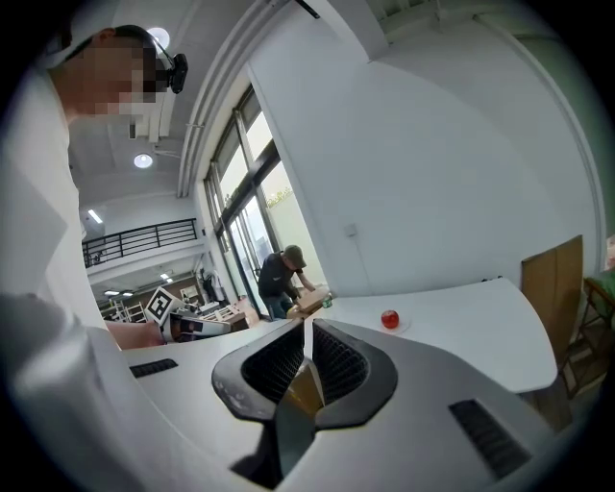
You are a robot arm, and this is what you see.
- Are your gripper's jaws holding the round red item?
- No, they aren't.
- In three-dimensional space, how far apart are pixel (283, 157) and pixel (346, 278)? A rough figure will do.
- around 48 inches
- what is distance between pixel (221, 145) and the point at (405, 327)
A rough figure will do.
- around 180 inches
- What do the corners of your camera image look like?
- Dark, from the fisheye lens
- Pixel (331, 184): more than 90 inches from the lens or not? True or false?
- false
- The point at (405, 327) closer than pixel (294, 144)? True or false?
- true
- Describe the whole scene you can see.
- A black two-fingered gripper is in front of a white table with a round red item on it, next to a plain white wall. On the left, a person in a white top has a device strapped to their head, and farther back someone in a dark cap and dark shirt leans over by tall windows. A railed upper level and ceiling lights are visible in the background.
